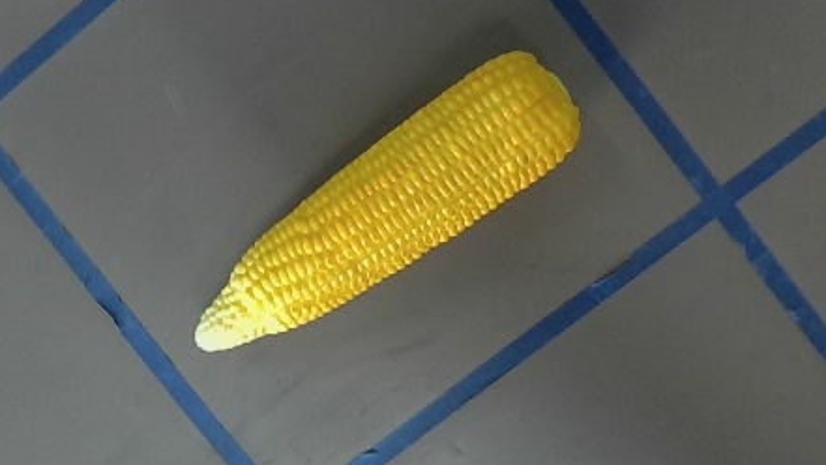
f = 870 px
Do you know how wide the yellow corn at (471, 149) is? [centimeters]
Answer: Roughly 4.7 cm.
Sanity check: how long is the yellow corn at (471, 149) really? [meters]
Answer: Roughly 0.181 m.
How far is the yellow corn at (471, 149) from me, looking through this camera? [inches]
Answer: Roughly 13.3 in.
